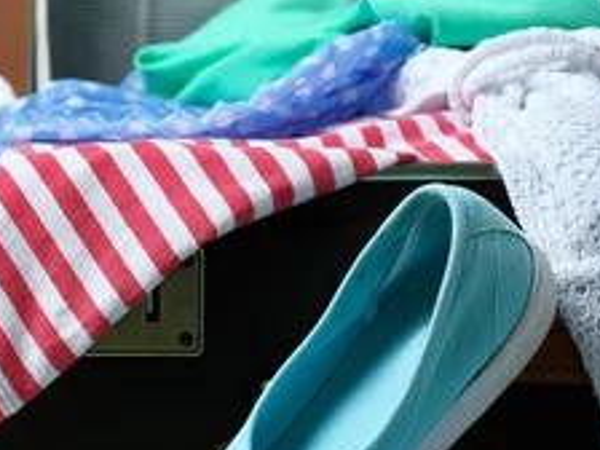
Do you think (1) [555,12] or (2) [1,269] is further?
(1) [555,12]

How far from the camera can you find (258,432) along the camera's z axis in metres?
0.82

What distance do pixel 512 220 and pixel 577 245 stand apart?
0.12 feet

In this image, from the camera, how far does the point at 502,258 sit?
798mm

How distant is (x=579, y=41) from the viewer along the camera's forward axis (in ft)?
3.25

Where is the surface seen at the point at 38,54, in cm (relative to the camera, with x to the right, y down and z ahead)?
(-21, -14, 139)

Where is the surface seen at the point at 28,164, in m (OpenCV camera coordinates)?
(-0.14, -0.03, 0.87)

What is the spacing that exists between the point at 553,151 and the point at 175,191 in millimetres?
185

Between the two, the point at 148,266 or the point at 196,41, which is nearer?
the point at 148,266

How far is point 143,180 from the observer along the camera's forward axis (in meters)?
0.86

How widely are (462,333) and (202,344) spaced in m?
0.14

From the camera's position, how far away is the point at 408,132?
96 cm

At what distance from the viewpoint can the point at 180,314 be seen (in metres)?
0.85

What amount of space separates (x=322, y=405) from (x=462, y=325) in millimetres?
105

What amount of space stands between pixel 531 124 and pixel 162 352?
0.72 ft

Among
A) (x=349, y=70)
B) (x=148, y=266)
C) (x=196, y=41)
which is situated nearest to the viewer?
(x=148, y=266)

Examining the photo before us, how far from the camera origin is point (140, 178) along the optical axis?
0.86m

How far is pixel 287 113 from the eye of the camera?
0.98 metres

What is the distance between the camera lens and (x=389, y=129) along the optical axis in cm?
95

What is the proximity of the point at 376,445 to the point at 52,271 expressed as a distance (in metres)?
0.19

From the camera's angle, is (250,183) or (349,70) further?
(349,70)

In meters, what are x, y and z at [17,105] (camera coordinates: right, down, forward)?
(-0.17, -0.07, 1.04)

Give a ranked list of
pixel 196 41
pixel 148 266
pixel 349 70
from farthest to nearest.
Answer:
pixel 196 41 → pixel 349 70 → pixel 148 266
